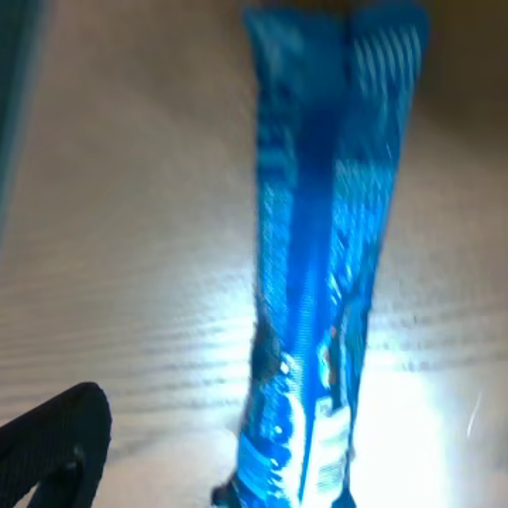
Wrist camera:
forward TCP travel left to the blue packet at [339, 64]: 71 millimetres
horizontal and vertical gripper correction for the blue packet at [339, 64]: right by 10 millimetres / up by 66 millimetres
